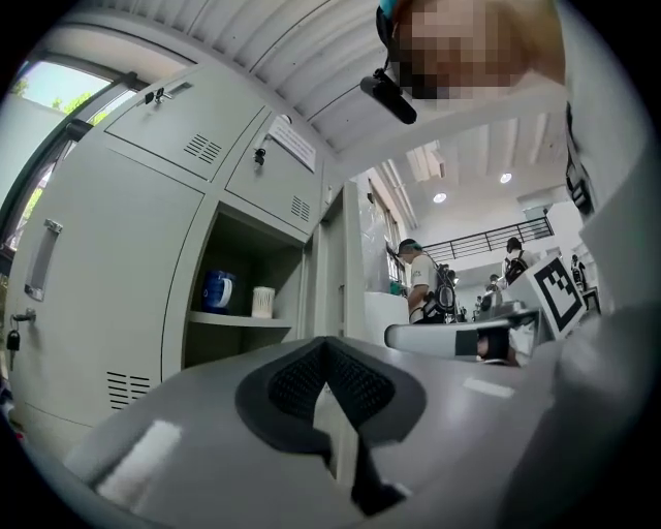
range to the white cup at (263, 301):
14 inches
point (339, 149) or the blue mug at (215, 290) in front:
The blue mug at (215, 290)
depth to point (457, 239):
192 inches
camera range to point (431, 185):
179 inches
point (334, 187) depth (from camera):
25 inches
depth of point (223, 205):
10 inches
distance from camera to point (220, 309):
11 inches
